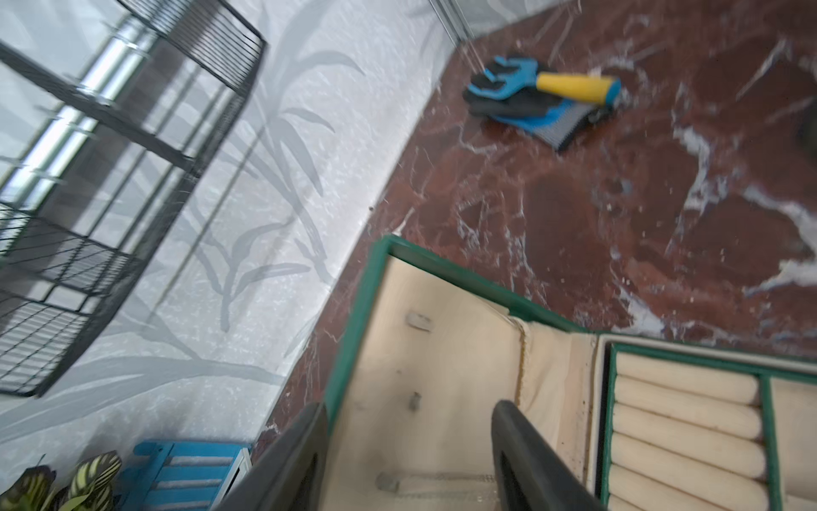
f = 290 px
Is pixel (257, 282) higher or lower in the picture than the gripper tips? higher
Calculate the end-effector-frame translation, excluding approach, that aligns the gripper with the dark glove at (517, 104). 15.8 centimetres right, 8.2 centimetres up
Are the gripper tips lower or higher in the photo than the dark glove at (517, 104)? lower
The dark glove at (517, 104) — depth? 40.8 centimetres
